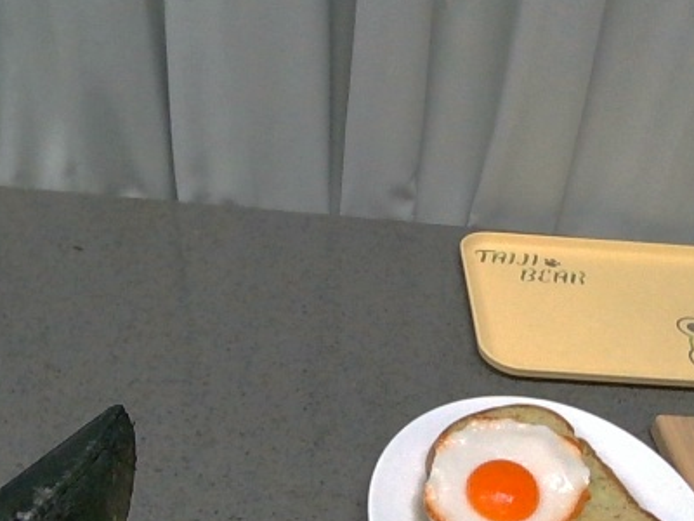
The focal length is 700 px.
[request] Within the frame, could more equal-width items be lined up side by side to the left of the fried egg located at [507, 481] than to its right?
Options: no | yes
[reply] yes
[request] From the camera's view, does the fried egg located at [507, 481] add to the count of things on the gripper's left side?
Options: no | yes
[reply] no
